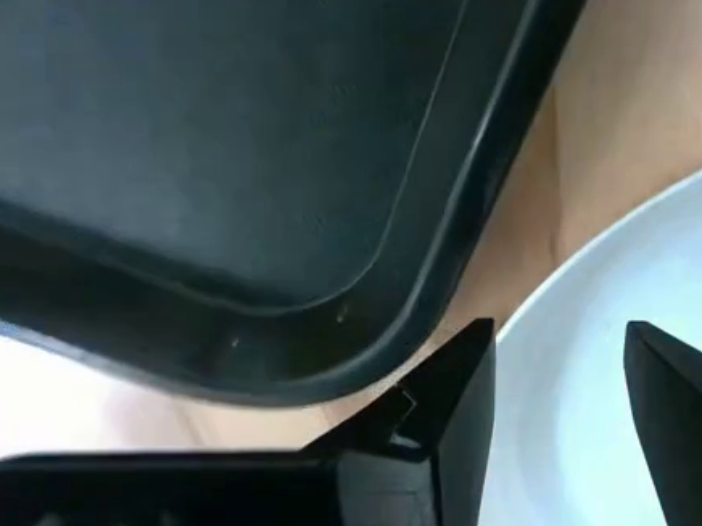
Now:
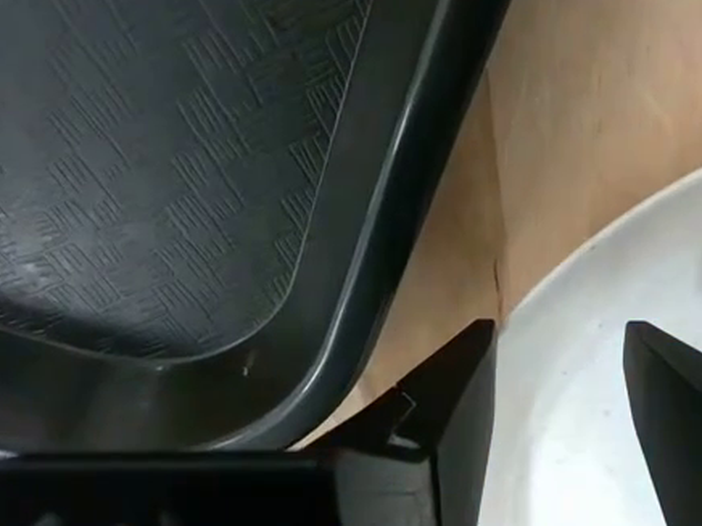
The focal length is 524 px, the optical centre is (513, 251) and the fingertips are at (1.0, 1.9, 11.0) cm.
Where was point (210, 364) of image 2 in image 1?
[306, 315]
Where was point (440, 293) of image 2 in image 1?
[503, 260]
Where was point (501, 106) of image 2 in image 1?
[564, 104]
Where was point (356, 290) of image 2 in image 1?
[434, 266]
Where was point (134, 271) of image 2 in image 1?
[251, 236]
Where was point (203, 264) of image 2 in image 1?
[305, 233]
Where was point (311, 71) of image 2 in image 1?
[407, 74]
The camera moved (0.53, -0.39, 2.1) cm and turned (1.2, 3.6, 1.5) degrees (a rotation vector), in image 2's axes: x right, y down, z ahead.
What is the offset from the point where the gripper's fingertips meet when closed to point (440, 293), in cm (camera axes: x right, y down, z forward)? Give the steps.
In image 1: (503, 260)
Lens distortion: small
Corrected for the turn = (503, 260) rotated by (-1.2, -3.6, -1.5) degrees = (470, 272)
Parallax in x = 470 - 440 = 30 px
Pixels from centre = 470 - 513 = -43 px
Depth = (focal length * move right - pixels from centre * move ahead) / parallax = (524 * 0.53 - (-43) * 2.1) / 30 = (277.72 - (-90.3)) / 30 = 368.02 / 30 = 12.3 cm
Right of the camera = (x - centre x) * depth / focal length = (440 - 513) * 12.3 / 524 = -1.7 cm
Down from the camera = (y - centre y) * depth / focal length = (293 - 251) * 12.3 / 524 = 1.0 cm
Offset = (right, down, depth) - fingertips = (-1.7, 1.0, 12.3) - (1.0, 1.9, 11.0) = (-2.7, -0.9, 1.3) cm
Between the fingers? no
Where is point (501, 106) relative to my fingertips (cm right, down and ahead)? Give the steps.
In image 1: (564, 104)
Lens distortion: small
Corrected for the turn = (564, 104) rotated by (-1.2, -3.6, -1.5) degrees = (527, 115)
Parallax in x = 527 - 501 = 26 px
Pixels from centre = 527 - 513 = 14 px
Depth = (focal length * move right - pixels from centre * move ahead) / parallax = (524 * 0.53 - 14 * 2.1) / 26 = (277.72 - 29.4) / 26 = 248.32 / 26 = 9.6 cm
Right of the camera = (x - centre x) * depth / focal length = (501 - 513) * 9.6 / 524 = -0.2 cm
Down from the camera = (y - centre y) * depth / focal length = (106 - 251) * 9.6 / 524 = -2.7 cm
Offset = (right, down, depth) - fingertips = (-0.2, -2.7, 9.6) - (1.0, 1.9, 11.0) = (-1.2, -4.6, -1.4) cm
Between the fingers? no
